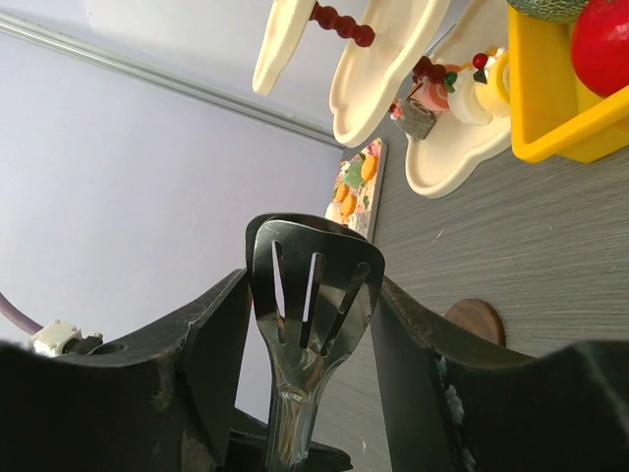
What distance is the surface at 493,319 from the camera at?
A: 14 in
B: 23 in

A

Check whether the distance from the camera to the surface at 182,244 exceeds 15 in.
A: Yes
B: No

A

how far is it the surface at 601,319 to the surface at 416,332
A: 10 in
B: 21 in

A

